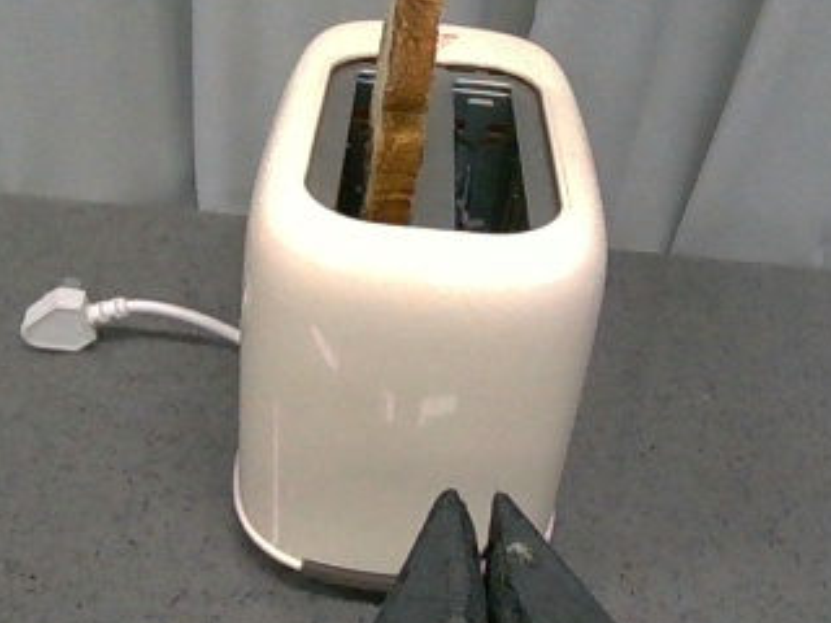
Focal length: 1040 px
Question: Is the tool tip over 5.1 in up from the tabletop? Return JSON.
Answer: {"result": true}

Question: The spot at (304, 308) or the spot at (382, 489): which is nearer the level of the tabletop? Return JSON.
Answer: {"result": "spot at (382, 489)"}

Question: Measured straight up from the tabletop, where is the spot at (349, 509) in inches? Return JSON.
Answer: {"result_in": 2.1}

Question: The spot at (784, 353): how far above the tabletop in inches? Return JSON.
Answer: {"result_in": 0.0}

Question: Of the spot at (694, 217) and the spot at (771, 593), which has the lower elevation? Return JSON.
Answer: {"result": "spot at (771, 593)"}

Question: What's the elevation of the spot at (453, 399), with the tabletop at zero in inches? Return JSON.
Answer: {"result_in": 4.3}

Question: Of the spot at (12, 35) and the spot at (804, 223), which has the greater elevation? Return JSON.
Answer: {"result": "spot at (12, 35)"}

